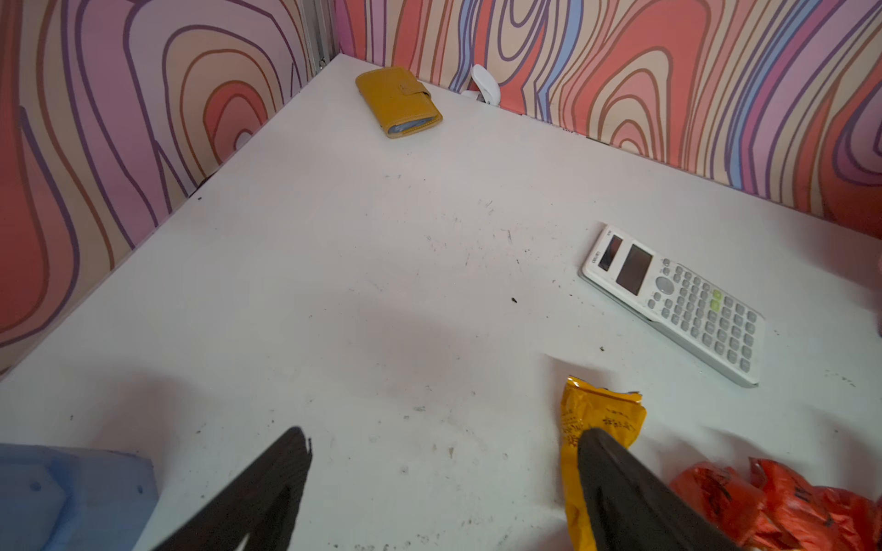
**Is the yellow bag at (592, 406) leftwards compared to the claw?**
no

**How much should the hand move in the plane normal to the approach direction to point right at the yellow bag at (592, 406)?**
right by 10.4 centimetres, then down by 8.5 centimetres

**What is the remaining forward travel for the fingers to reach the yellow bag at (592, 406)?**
8.7 centimetres

